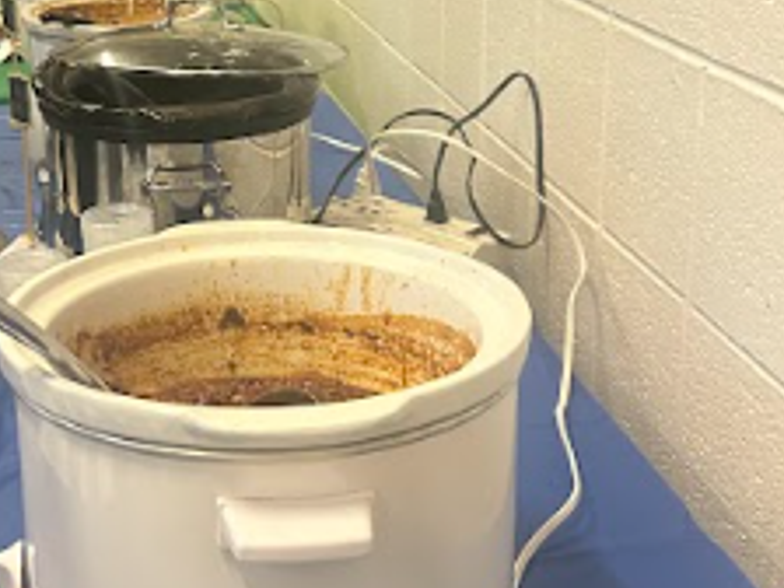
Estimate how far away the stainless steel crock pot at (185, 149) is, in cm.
110.4
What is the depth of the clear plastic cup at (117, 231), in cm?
107.3
